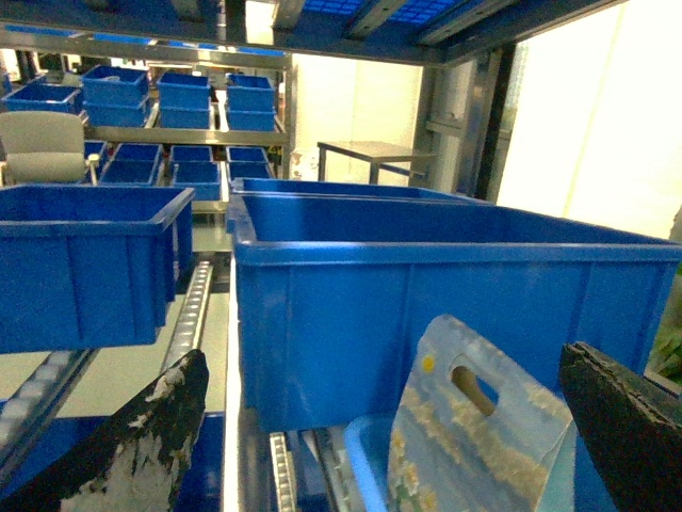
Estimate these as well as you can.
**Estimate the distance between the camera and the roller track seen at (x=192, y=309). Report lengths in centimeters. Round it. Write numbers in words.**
Seventy-two centimetres.

